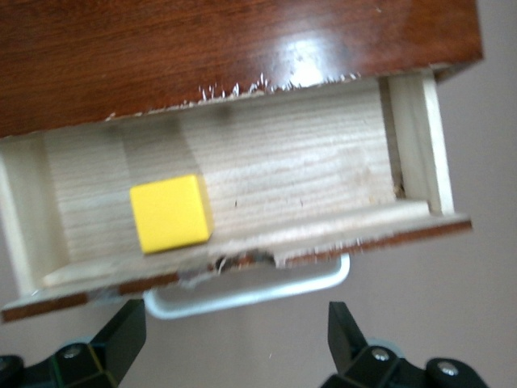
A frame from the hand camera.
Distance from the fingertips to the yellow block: 92mm.
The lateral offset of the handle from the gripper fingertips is 64mm to the left.
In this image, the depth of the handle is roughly 239mm.
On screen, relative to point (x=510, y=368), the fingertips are higher.
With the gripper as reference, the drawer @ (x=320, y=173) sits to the right.
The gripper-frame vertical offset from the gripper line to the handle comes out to 36mm down.
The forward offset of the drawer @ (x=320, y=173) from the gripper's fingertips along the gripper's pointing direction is 119mm.
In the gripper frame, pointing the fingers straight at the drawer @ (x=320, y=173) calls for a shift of 64mm to the right and 66mm up.
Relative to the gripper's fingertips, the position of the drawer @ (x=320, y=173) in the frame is higher.
